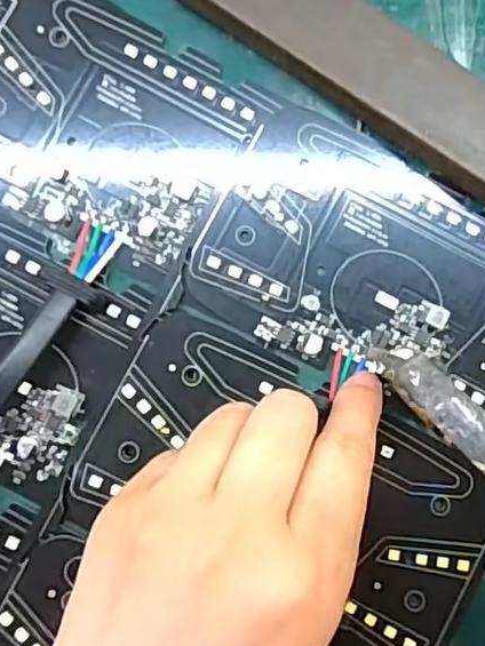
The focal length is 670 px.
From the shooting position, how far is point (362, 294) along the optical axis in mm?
223

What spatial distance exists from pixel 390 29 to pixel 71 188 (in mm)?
118

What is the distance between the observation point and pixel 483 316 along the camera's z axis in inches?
8.72

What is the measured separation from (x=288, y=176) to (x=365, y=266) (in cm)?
4.0

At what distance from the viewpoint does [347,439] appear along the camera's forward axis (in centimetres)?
18.2

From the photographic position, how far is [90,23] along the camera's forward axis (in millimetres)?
231

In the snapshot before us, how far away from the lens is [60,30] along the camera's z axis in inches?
9.12

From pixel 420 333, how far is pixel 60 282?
119 mm

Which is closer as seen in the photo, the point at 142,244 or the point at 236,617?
the point at 236,617

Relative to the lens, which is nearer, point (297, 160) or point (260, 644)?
point (260, 644)

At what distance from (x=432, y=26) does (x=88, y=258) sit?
14.3 cm

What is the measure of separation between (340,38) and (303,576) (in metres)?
0.16

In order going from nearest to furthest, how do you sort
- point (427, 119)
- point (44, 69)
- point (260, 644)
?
point (260, 644)
point (427, 119)
point (44, 69)

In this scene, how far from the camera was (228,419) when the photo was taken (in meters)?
0.19

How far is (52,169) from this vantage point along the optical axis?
0.23m

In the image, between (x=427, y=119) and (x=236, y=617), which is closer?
(x=236, y=617)

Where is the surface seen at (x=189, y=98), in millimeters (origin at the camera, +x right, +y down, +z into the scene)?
(-18, -77, 228)

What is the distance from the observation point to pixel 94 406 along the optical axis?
22.7cm

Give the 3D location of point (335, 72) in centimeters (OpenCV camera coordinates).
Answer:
(3.0, -8.0, 20.8)

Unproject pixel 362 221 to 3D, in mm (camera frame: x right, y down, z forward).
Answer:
(41, -35, 223)

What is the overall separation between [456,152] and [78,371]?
0.14m

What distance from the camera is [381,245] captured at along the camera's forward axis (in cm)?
22.3

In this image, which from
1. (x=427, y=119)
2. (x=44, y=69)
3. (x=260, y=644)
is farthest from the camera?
(x=44, y=69)
